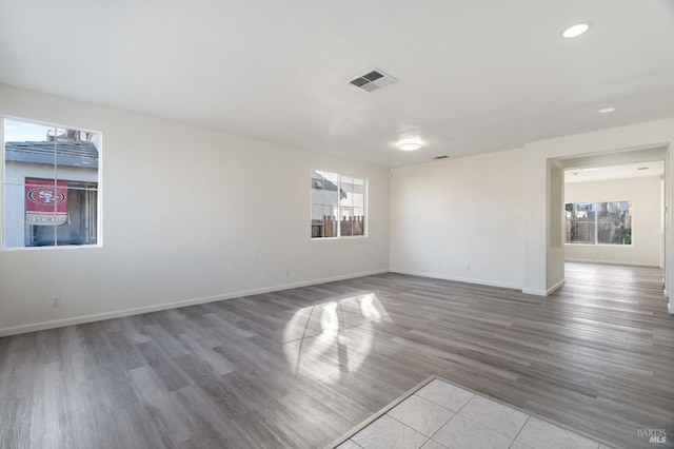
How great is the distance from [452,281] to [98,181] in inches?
258

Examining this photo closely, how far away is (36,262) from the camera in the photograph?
355 centimetres

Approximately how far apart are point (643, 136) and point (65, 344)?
787cm

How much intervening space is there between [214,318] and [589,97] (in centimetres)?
535

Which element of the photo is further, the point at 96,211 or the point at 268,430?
the point at 96,211

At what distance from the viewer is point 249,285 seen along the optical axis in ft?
17.7

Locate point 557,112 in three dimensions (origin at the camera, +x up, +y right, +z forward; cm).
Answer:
(148, 292, 402)

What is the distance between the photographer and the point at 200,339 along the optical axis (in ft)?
10.9

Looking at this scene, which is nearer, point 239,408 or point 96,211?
point 239,408

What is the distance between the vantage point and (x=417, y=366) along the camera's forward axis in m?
2.73

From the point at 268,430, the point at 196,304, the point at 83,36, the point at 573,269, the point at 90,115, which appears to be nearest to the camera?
the point at 268,430

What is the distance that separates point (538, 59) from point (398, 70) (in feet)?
4.05

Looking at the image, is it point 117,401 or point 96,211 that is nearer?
point 117,401

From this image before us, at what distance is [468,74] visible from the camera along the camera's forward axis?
3.02m

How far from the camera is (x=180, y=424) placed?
1935mm

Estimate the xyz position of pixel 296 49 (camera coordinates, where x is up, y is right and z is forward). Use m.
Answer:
(1.50, -0.35, 2.61)

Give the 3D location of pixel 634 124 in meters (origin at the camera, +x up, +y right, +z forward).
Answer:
(1.48, 4.42, 4.53)

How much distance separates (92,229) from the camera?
397 centimetres

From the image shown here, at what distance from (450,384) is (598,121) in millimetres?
4463

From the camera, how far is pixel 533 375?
2.56 m

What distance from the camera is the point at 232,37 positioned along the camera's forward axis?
2.45 m

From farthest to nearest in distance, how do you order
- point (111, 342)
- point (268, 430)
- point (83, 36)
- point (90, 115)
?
1. point (90, 115)
2. point (111, 342)
3. point (83, 36)
4. point (268, 430)

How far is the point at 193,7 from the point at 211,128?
286 cm
